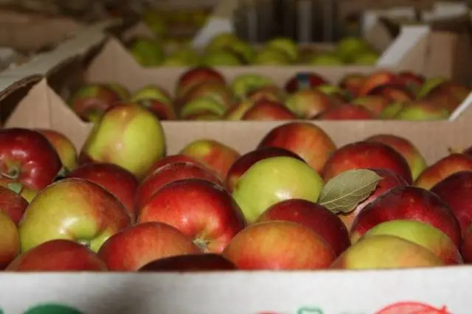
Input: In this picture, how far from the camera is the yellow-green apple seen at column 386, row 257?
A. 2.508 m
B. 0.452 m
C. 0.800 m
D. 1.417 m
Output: C.
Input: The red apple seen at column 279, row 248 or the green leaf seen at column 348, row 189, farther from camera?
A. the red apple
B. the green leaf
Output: B.
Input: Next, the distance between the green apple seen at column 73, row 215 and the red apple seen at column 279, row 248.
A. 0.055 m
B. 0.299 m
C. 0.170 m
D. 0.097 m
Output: C.
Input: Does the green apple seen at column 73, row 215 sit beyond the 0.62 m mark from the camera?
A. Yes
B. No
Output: A.
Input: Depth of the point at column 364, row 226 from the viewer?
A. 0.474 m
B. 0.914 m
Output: B.
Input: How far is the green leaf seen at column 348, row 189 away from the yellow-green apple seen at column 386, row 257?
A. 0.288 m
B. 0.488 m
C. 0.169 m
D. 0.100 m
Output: C.
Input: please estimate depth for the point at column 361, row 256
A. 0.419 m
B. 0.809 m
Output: B.
